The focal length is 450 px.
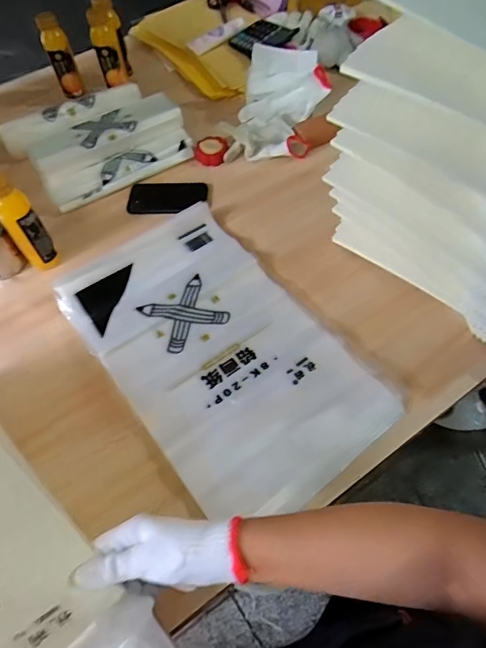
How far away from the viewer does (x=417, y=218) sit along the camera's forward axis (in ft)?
1.850

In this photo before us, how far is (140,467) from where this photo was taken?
0.576 m

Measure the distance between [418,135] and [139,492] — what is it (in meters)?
0.529

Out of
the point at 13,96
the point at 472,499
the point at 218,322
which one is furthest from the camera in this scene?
the point at 472,499

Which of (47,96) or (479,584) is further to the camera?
(47,96)

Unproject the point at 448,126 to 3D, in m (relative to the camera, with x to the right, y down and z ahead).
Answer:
(0.202, -0.194, 0.440)

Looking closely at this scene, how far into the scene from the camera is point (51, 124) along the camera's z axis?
34.21 inches

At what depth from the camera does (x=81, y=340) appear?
686 mm

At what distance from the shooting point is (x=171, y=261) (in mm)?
741

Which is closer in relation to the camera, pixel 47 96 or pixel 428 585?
pixel 428 585

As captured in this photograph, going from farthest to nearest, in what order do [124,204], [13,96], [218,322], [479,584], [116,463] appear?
1. [13,96]
2. [124,204]
3. [218,322]
4. [116,463]
5. [479,584]

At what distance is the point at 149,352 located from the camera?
65.4 centimetres

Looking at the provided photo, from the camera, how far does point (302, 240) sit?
0.812m

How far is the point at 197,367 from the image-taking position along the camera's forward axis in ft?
2.115

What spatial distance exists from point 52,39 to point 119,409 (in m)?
0.773

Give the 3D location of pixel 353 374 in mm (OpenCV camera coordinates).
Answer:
(154, 70, 620)

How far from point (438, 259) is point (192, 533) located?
1.447 ft

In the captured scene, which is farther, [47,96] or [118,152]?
[47,96]

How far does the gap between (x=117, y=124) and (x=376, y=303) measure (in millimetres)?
578

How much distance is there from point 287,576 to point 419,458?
3.525 feet

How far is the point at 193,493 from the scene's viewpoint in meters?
0.553

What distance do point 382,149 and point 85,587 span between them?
1.841ft

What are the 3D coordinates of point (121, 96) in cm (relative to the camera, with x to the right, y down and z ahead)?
(-24.7, -46.2, 90.7)
